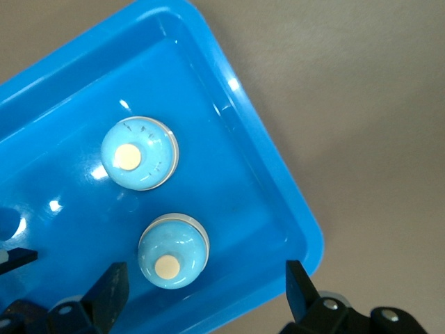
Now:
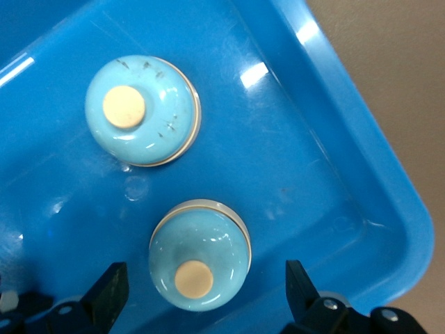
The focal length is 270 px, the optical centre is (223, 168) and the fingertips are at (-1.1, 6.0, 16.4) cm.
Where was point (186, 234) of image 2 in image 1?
[164, 238]
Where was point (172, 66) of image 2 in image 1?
[159, 124]
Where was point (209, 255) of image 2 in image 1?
[178, 252]
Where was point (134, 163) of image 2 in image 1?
[132, 188]
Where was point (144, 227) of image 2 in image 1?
[135, 231]
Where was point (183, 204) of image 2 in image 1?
[163, 216]
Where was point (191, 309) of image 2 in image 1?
[166, 287]
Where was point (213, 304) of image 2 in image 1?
[180, 284]
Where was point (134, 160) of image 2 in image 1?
[132, 187]
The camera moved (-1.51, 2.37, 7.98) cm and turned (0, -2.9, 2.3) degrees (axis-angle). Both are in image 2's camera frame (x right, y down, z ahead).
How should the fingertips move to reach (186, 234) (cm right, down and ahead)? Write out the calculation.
Match in image 1: (164, 238)
Lens distortion: small
With the camera's turn undone = (164, 238) rotated by (0, 2.9, -2.3) degrees = (181, 239)
Disparity in x = 181 - 186 = -5 px, too small to triangulate
Depth by eye ≈ 14.7 cm
Right of the camera = (x - centre x) × depth / focal length = (186 - 223) × 14.7 / 270 = -2.0 cm
Down from the camera = (y - centre y) × depth / focal length = (234 - 168) × 14.7 / 270 = 3.6 cm
From the fingertips = (right, down, depth) - fingertips = (-2.0, 3.6, 14.7) - (-1.1, 6.0, 16.4) = (-0.9, -2.4, -1.7) cm
Between the fingers? no
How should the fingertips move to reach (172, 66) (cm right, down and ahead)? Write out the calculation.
Match in image 1: (159, 124)
Lens distortion: small
With the camera's turn undone = (159, 124) rotated by (0, 2.9, -2.3) degrees = (172, 127)
Disparity in y = 127 - 66 = 61 px
Pixels from centre = 127 - 168 = -41 px
Depth = (focal length × move down - pixels from centre × move ahead) / disparity = (270 × 2.37 - (-41) × 7.98) / 61 = (639.9 - (-327.18)) / 61 = 967.08 / 61 = 15.9 cm
Right of the camera = (x - centre x) × depth / focal length = (172 - 223) × 15.9 / 270 = -3.0 cm
Down from the camera = (y - centre y) × depth / focal length = (66 - 168) × 15.9 / 270 = -6.0 cm
From the fingertips = (right, down, depth) - fingertips = (-3.0, -6.0, 15.9) - (-1.1, 6.0, 16.4) = (-1.9, -12.0, -0.5) cm
Between the fingers? no
